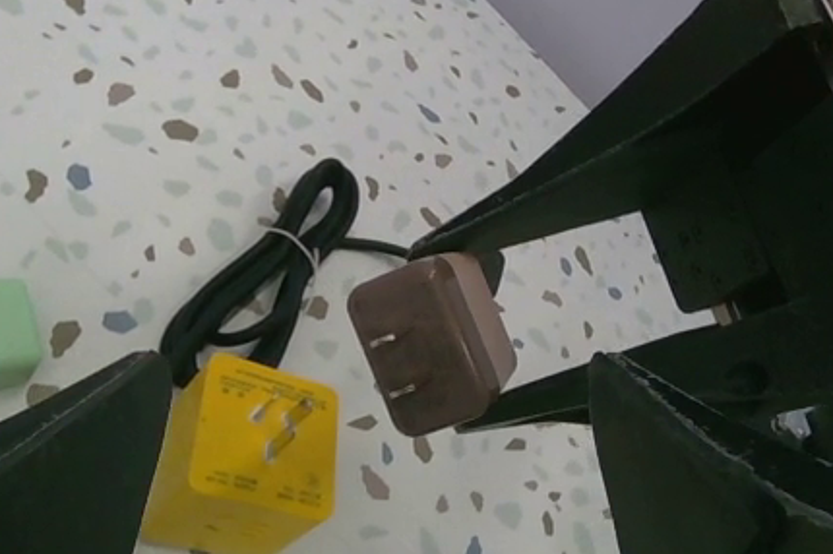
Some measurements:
**Question:** Suppose the yellow plug at x=241, y=454 were placed in the brown plug at x=431, y=343's spot. Would it appear smaller in the camera image than it does now?
**Answer:** No

**Question:** If every pixel's y is replaced by the image height minus y, which side of the yellow plug at x=241, y=454 does the brown plug at x=431, y=343 land on, left or right?
**Answer:** Right

**Question:** Suppose the wrist-camera picture is spun 180 degrees. Of the brown plug at x=431, y=343 or the yellow plug at x=241, y=454, which ends up closer to the image's top?
**Answer:** The yellow plug

**Question:** Which way, left or right, would the brown plug at x=431, y=343 travel in the picture if someone kicked it straight at the yellow plug at x=241, y=454?
**Answer:** Left

**Question:** Ranking the objects by how close they appear to the image's bottom edge, closest first, does the brown plug at x=431, y=343 rank above the yellow plug at x=241, y=454?
**Answer:** No

